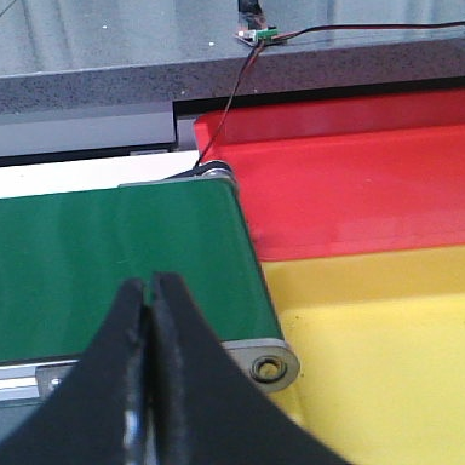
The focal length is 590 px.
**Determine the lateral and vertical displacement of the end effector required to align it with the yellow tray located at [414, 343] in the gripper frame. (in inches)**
Right: 5.8 inches, then down: 5.7 inches

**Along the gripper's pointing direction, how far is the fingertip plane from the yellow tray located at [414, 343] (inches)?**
7.3 inches

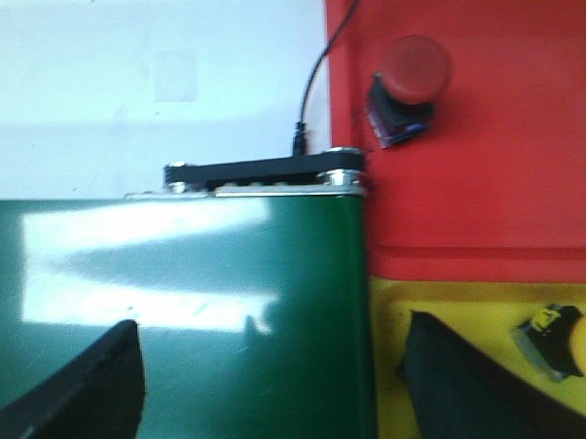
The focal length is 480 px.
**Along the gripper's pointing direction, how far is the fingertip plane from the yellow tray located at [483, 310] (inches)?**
6.4 inches

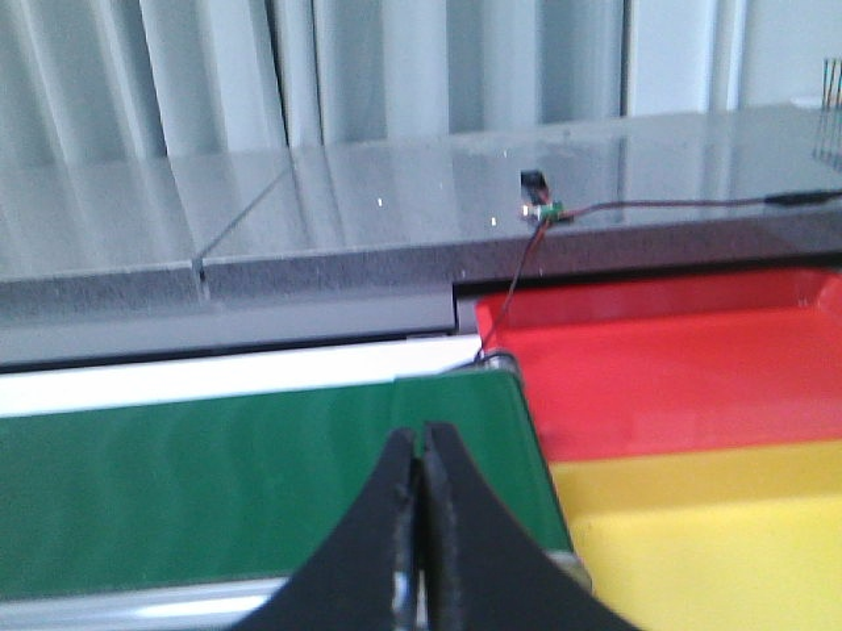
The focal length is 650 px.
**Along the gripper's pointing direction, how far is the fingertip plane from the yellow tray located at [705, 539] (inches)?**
7.3 inches

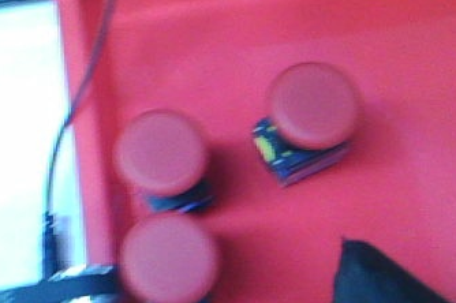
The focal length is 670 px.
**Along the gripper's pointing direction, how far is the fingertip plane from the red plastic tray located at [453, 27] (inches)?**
10.3 inches

